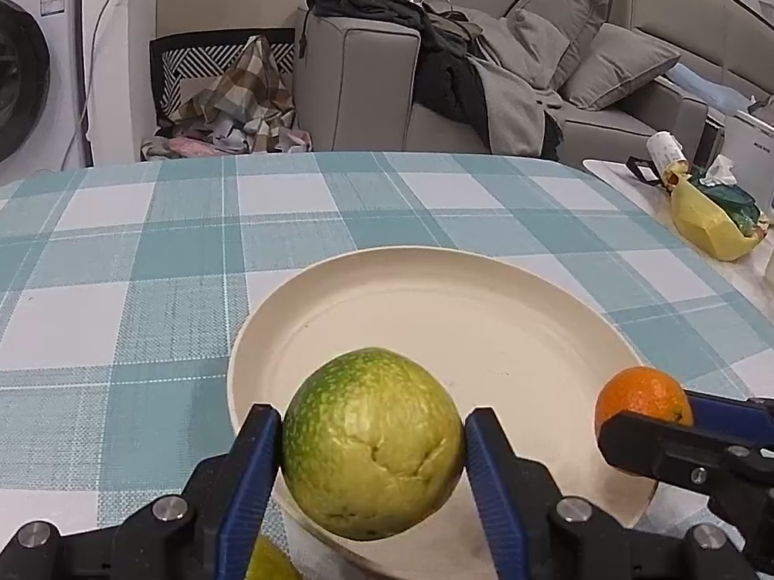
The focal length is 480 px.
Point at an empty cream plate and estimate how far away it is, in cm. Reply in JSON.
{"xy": [463, 312], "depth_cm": 32.2}
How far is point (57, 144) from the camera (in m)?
1.275
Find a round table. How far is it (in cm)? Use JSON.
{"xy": [76, 289], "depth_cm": 30.8}
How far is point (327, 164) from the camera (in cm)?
53.7
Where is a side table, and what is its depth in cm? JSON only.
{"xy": [753, 280], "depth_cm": 67.9}
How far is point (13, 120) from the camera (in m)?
1.118
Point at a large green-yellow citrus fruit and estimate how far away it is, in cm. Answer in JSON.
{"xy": [371, 443], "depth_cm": 10.7}
